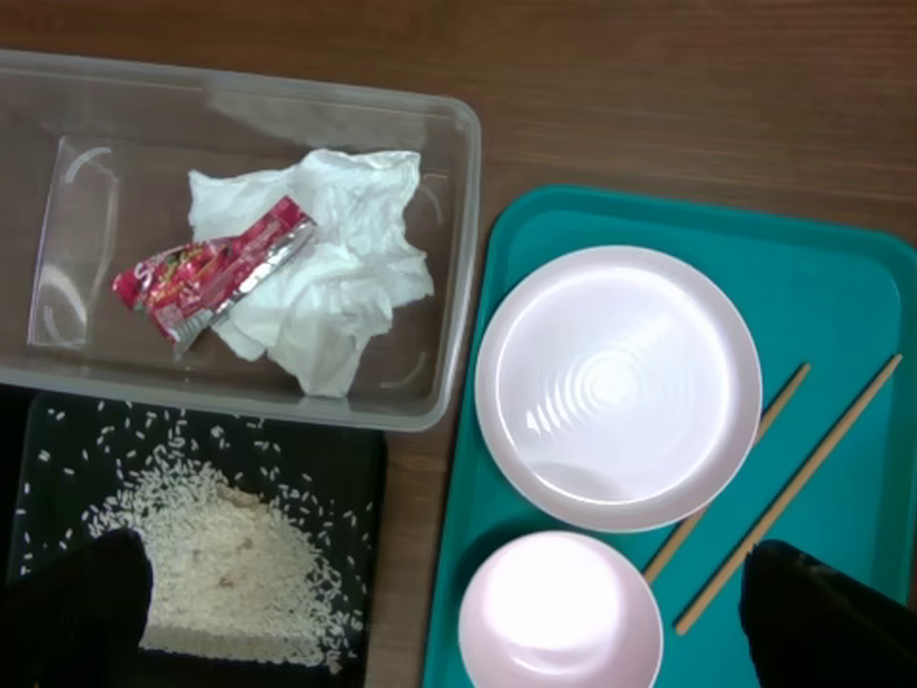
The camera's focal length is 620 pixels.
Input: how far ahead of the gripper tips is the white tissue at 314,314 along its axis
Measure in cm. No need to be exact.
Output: 31 cm along the approach axis.
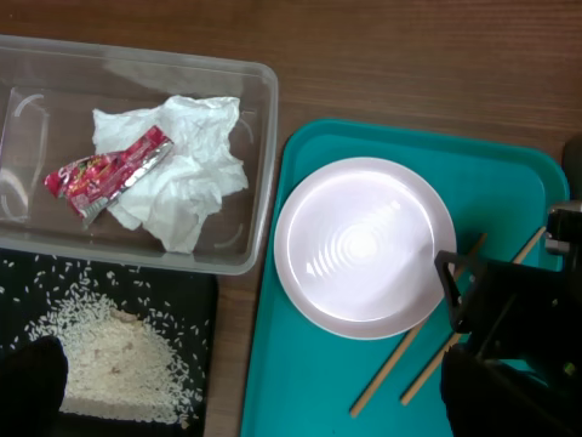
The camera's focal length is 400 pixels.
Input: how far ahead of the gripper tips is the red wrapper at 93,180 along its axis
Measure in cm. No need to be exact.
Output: 31 cm along the approach axis.
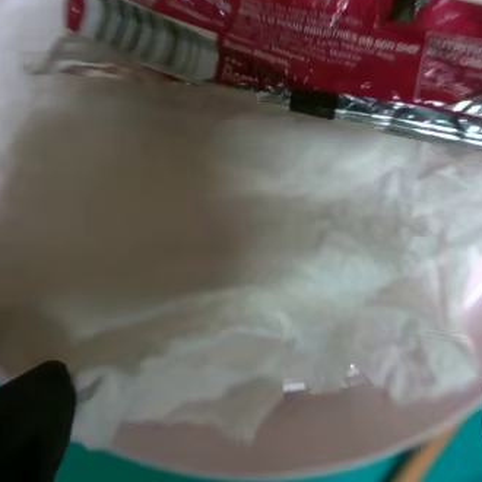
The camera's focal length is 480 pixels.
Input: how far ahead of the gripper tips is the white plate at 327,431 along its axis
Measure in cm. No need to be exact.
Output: 4 cm along the approach axis.
